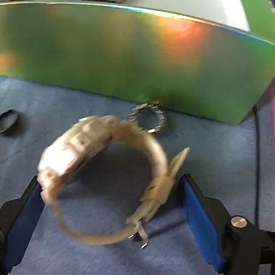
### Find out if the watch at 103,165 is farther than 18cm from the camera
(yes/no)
No

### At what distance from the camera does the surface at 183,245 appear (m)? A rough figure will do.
0.11m

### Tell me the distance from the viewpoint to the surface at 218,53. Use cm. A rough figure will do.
10cm

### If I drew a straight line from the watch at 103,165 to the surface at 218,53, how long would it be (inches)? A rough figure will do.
4in

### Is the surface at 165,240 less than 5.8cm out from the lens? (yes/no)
No

